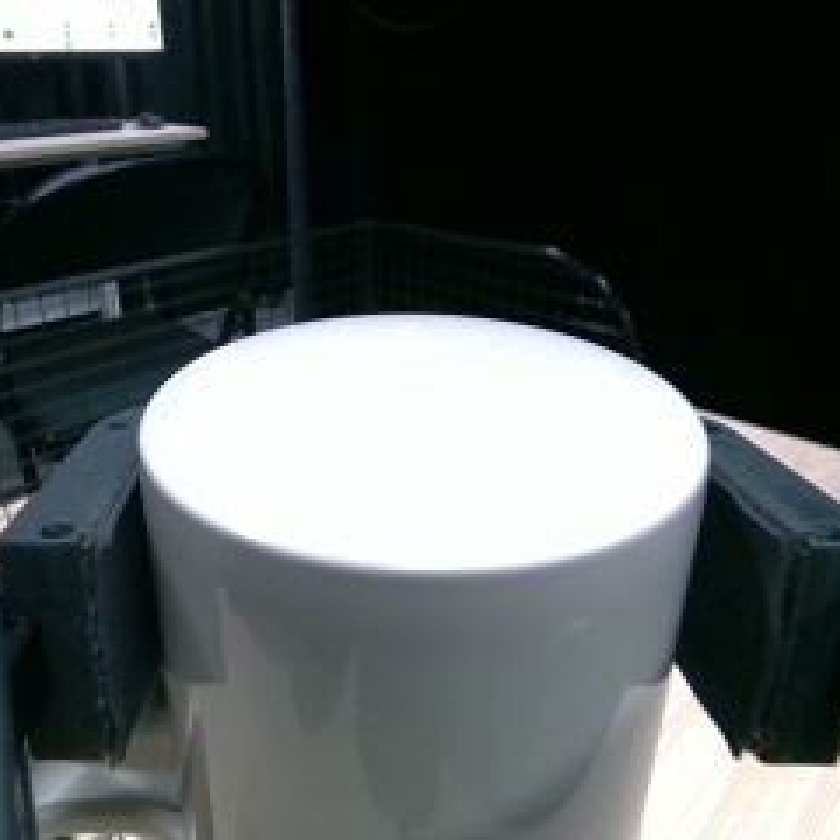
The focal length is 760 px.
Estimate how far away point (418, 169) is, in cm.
157.2
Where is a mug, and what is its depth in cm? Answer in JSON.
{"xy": [425, 474], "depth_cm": 7.1}
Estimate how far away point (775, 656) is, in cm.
7.3
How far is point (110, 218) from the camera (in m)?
1.01
